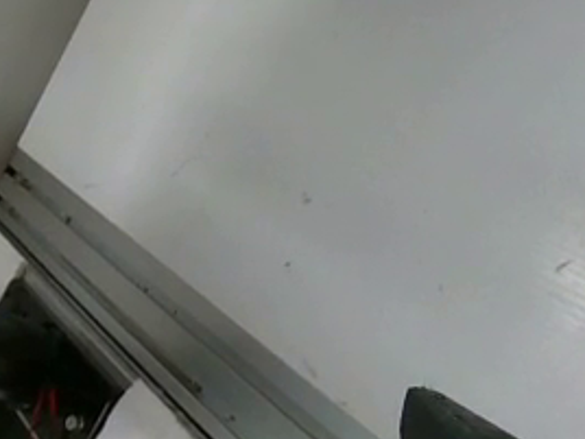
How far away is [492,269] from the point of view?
39.6 cm

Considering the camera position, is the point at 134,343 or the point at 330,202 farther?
the point at 134,343

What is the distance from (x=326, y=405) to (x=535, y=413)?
11.3 centimetres

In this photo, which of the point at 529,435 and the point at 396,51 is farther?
the point at 396,51

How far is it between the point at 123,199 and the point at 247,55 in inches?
5.54

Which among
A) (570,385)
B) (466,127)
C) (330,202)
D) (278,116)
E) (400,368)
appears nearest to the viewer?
(570,385)

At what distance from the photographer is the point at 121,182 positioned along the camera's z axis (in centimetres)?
63.9

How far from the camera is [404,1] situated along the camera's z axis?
1.632 ft

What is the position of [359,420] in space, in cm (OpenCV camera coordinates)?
(3.2, 9.7, 41.4)

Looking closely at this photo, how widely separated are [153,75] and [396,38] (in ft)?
0.761

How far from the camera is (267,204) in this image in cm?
51.7

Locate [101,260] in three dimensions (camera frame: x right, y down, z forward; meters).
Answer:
(-0.143, 0.031, 0.631)

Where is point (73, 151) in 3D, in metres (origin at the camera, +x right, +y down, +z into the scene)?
(-0.184, -0.057, 0.711)

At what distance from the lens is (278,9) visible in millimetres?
577

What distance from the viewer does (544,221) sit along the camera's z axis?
0.387m

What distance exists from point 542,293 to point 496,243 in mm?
35

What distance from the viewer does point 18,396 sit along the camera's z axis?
0.578 meters

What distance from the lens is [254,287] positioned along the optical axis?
1.636ft

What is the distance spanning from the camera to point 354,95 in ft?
1.635

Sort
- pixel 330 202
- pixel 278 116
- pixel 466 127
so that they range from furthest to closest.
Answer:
pixel 278 116 > pixel 330 202 > pixel 466 127

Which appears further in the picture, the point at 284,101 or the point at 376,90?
the point at 284,101

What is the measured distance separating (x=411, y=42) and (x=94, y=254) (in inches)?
11.42

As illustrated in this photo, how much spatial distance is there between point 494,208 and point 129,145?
32.8 centimetres
